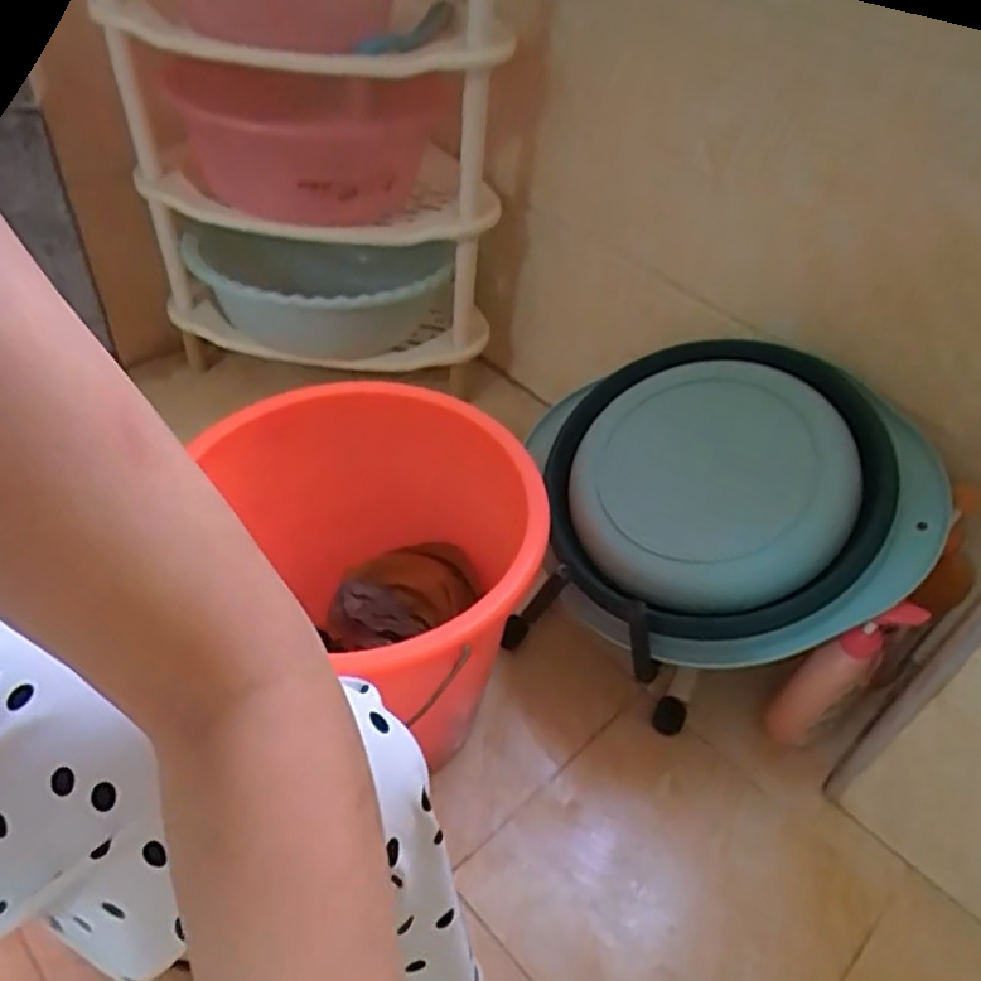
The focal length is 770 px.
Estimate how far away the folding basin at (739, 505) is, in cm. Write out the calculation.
Edges: (547, 497), (952, 497)
Physical size ≈ 41.5 cm
Size in the image = 952 - 547 = 405 px
Distance = focal length * physical size / size in the image = 770 * 41.5 / 405 = 78.9 cm
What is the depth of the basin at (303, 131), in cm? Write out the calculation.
Edges: (162, 87), (443, 107)
Physical size ≈ 35.5 cm
Size in the image = sqrt((443 - 162)^2 + (107 - 87)^2) = 282 px
Distance = focal length * physical size / size in the image = 770 * 35.5 / 282 = 96.9 cm
